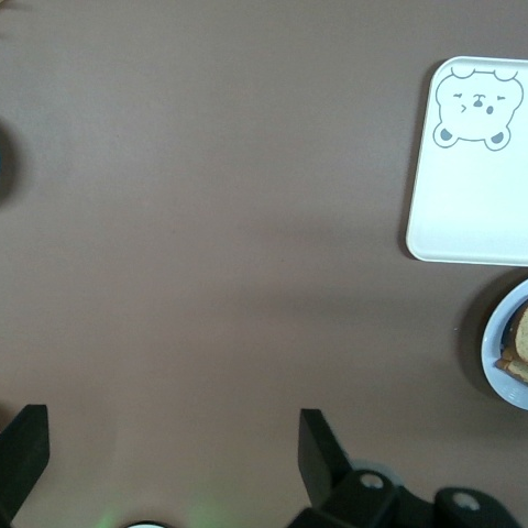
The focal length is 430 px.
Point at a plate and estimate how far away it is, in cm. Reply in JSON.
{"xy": [514, 391], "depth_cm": 61.4}
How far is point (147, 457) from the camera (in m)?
0.665
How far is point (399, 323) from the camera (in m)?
0.623
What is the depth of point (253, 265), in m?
0.603
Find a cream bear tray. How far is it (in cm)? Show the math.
Location: (480, 208)
Opposite edges: (477, 263), (487, 59)
Size in the image = √((487 - 477)² + (263 - 59)²) = 204 px
Real size ≈ 27.1 cm
Distance from the camera = focal length × real size / size in the image = 430 × 27.1 / 204 = 57.1 cm
